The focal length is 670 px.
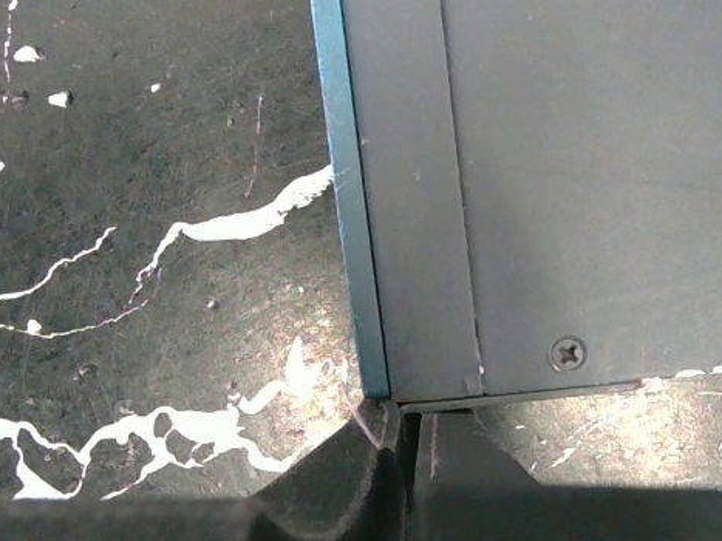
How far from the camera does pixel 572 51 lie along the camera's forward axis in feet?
0.34

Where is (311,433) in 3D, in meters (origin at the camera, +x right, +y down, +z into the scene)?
(-0.011, 0.039, 0.160)

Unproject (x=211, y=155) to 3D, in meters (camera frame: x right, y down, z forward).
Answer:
(-0.033, -0.026, 0.159)

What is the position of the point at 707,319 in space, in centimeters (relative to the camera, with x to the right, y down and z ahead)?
(5.8, 0.8, 10.5)

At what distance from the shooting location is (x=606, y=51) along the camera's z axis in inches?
4.06

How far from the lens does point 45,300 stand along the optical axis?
0.555 feet

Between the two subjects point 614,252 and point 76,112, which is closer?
point 614,252

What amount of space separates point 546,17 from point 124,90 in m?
0.10

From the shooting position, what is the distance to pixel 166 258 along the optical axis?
16.3cm

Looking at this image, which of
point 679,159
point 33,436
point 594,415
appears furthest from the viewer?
point 33,436

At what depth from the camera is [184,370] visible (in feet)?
0.54

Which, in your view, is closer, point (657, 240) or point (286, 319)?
point (657, 240)

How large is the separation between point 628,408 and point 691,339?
4.7 centimetres

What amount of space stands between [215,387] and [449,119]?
9.1cm

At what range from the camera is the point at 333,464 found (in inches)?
3.51

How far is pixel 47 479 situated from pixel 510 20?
15.2 cm

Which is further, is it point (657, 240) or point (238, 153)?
point (238, 153)

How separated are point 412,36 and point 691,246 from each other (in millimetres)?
56

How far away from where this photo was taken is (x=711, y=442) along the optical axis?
14.4 cm

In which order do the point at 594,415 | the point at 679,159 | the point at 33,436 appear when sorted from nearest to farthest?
the point at 679,159
the point at 594,415
the point at 33,436

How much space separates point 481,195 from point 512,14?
28 millimetres

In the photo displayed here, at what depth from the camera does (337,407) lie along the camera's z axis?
159mm

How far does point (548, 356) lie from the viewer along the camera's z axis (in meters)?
0.11
